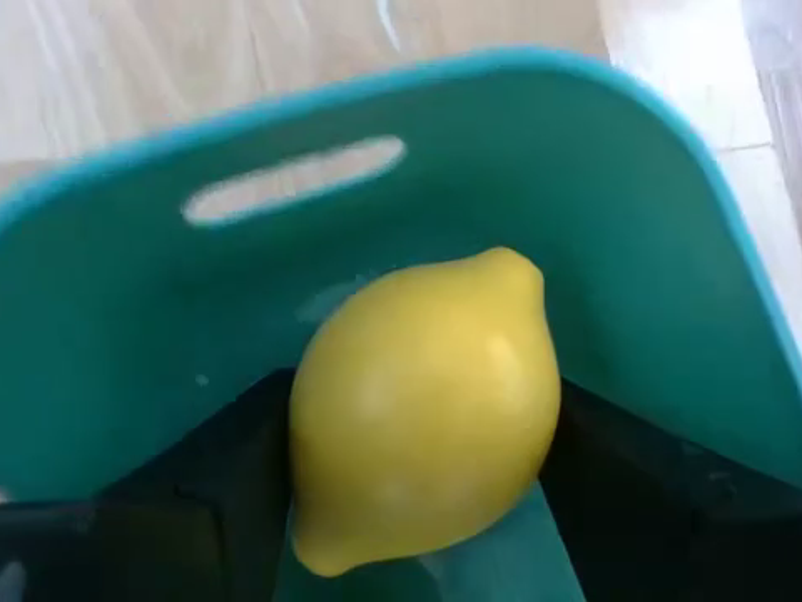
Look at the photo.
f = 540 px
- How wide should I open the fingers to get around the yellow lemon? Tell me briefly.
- 4.3 cm or so.
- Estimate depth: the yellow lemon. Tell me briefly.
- 7.7 cm.
